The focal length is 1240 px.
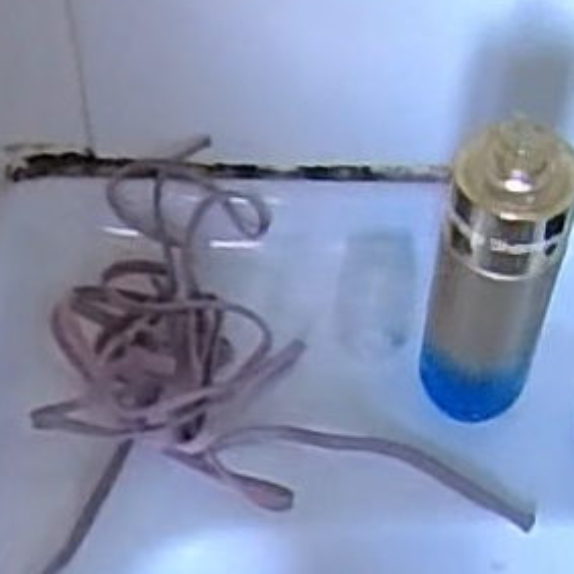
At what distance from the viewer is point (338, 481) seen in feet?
1.719

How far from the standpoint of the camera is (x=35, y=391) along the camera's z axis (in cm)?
54.4

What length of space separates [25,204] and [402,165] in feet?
0.557

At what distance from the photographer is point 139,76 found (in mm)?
536

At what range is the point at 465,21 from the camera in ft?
1.637

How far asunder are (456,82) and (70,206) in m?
0.182

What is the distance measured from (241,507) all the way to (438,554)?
3.29 inches

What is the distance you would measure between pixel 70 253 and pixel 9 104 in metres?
0.070

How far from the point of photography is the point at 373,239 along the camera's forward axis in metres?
0.572

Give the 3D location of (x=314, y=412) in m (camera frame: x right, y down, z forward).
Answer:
(0.012, 0.053, 0.538)

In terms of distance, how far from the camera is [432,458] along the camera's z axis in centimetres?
52.9

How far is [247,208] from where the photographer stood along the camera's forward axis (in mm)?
571

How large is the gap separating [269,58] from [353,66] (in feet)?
0.116

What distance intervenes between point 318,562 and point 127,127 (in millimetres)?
205

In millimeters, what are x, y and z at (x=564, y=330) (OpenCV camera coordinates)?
(132, 21, 586)

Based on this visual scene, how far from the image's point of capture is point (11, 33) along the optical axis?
20.49 inches

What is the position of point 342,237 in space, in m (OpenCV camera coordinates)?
(0.026, -0.023, 0.572)

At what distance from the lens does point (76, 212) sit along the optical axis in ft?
1.869
